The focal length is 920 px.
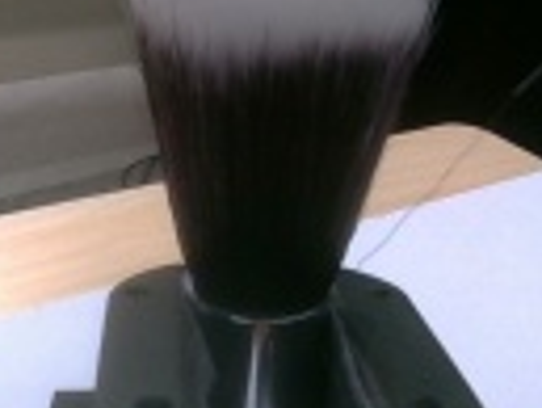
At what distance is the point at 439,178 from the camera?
0.586 metres

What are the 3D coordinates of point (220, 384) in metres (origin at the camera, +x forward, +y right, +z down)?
(0.090, -0.005, 0.018)

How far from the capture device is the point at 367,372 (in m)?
0.084

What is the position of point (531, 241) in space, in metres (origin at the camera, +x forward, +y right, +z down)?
(0.491, 0.133, 0.021)

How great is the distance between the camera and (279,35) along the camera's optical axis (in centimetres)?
7.6

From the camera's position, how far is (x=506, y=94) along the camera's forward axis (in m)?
1.384

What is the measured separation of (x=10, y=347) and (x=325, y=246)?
0.899 feet

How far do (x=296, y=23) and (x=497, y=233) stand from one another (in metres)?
0.434

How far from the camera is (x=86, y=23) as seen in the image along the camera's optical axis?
168.6 centimetres

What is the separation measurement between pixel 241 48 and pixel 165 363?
29mm

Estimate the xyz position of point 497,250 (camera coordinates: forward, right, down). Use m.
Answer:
(0.479, 0.113, 0.025)

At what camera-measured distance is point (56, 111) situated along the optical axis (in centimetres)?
181.2

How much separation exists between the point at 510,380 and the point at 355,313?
304 millimetres

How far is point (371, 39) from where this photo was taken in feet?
0.255

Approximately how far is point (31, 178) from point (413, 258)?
143.9cm

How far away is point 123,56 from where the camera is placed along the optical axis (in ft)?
5.870

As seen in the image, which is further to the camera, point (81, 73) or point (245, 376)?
point (81, 73)

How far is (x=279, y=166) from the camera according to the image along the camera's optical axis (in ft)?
0.265
